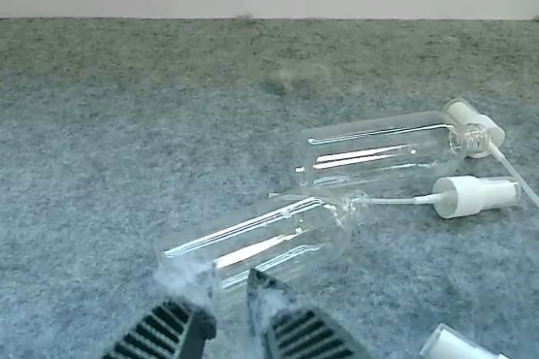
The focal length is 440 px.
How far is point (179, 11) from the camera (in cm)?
42.4
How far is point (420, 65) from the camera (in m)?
0.35
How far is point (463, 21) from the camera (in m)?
0.40
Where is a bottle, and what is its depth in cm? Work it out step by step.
Position in the image: (417, 146)
Endpoints: (295, 171), (500, 129)
Span in pixels = sqrt((500 - 295)^2 + (171 - 129)^2) = 209 px
Actual span ≈ 12.8 cm
Depth = focal length * actual span / span in pixels = 440 * 12.8 / 209 = 26.9 cm
